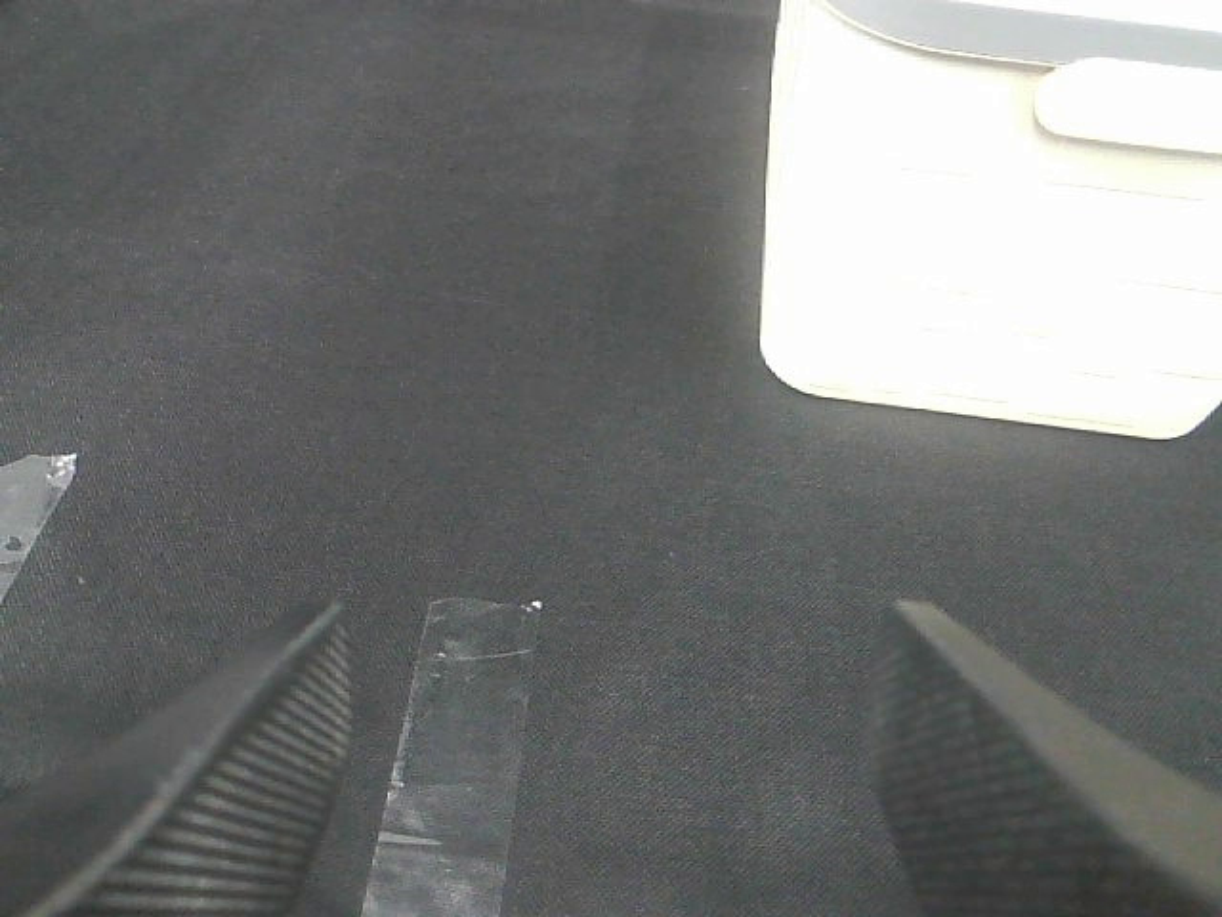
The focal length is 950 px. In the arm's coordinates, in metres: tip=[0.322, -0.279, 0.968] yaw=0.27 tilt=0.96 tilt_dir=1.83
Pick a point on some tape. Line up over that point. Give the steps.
Tape: at (461, 744)
Going straight down, the gripper lands: below the picture
Gap right in the picture ≈ -0.047 m
Gap up in the picture ≈ 0.060 m
Picture right, in the arm's axes = (cos(yaw), sin(yaw)) = (cos(0.27), sin(0.27)) = (0.964, 0.267)
Picture up, in the arm's axes = (-sin(yaw), cos(yaw)) = (-0.267, 0.964)
Move = gap right × picture right + gap up × picture up = -0.047 × (0.964, 0.267) + 0.060 × (-0.267, 0.964) = (-0.061, 0.045) m
Goal = tip + move = (0.322, -0.279) + (-0.061, 0.045) = (0.261, -0.234) m
Distance to move = √((-0.061)² + 0.045²) = 0.076 m
Lined up before moving (within 0.02 m)? 0.076 ≥ 0.02, so no
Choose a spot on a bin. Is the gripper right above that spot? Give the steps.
Bin: at (991, 230)
Going straight down, the gripper lands: below the picture
Gap right in the picture ≈ 0.148 m
Gap up in the picture ≈ 0.220 m
Picture right, in the arm's axes = (cos(yaw), sin(yaw)) = (cos(0.27), sin(0.27)) = (0.964, 0.267)
Picture up, in the arm's axes = (-sin(yaw), cos(yaw)) = (-0.267, 0.964)
Move = gap right × picture right + gap up × picture up = 0.148 × (0.964, 0.267) + 0.220 × (-0.267, 0.964) = (0.084, 0.252) m
Goal = tip + move = (0.322, -0.279) + (0.084, 0.252) = (0.406, -0.027) m
Distance to move = √(0.084² + 0.252²) = 0.266 m
Lined up (within 0.02 m)? 0.266 ≥ 0.02, so no
